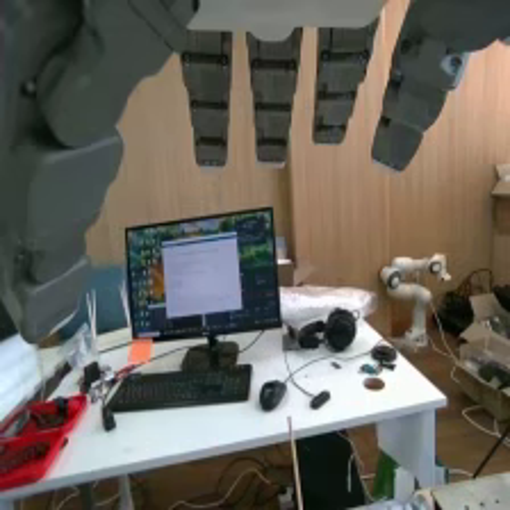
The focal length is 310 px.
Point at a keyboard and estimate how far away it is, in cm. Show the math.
Position in the image: (140, 392)
Edge pixels: (113, 394), (250, 382)
Apparent size = sqrt((250 - 113)^2 + (394 - 382)^2) = 138 px
True size ≈ 43.6 cm
Depth = focal length * true size / apparent size = 310 * 43.6 / 138 = 97.9 cm
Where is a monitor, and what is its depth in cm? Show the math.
Position in the image: (210, 276)
Edge pixels: (131, 296), (276, 283)
Apparent size = sqrt((276 - 131)^2 + (296 - 283)^2) = 146 px
True size ≈ 52.1 cm
Depth = focal length * true size / apparent size = 310 * 52.1 / 146 = 110.6 cm
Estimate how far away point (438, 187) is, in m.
2.751
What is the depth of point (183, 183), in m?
2.694
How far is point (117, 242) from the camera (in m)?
2.669
